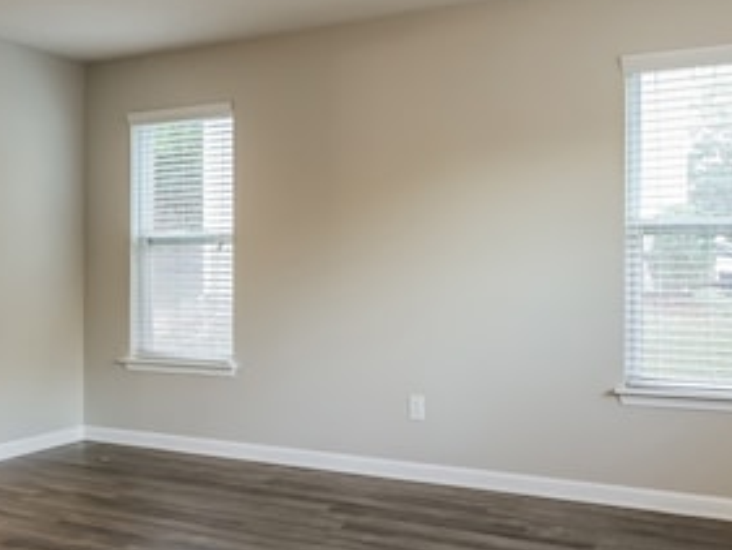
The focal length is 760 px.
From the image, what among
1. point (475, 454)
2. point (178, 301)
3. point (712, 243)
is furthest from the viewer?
point (178, 301)

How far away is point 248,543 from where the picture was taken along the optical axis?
3.30 m

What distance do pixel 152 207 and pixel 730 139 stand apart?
3588 millimetres

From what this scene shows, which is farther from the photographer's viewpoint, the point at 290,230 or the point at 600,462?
the point at 290,230

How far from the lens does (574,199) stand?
3731 mm

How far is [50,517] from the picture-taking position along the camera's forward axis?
12.2 feet

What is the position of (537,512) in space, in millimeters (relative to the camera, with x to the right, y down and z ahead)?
(847, 1156, 3605)

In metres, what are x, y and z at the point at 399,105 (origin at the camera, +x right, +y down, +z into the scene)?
(0.20, -0.94, 4.24)

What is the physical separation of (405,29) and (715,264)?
2090mm

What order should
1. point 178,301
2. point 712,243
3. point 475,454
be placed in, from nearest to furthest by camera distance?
point 712,243 → point 475,454 → point 178,301

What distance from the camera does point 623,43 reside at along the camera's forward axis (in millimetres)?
3612

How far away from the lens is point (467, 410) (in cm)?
404

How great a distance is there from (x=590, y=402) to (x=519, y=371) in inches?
15.5

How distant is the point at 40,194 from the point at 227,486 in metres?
2.37

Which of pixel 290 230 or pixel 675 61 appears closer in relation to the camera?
pixel 675 61

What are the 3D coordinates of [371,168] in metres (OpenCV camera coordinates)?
(0.05, -0.60, 4.33)

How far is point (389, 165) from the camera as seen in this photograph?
14.0ft

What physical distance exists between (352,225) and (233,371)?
1244mm

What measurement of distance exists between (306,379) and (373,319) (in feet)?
1.95

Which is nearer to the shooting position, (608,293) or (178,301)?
(608,293)

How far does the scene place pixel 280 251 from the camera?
4.63 meters

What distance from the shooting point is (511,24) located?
391cm

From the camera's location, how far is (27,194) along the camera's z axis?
5.07 meters
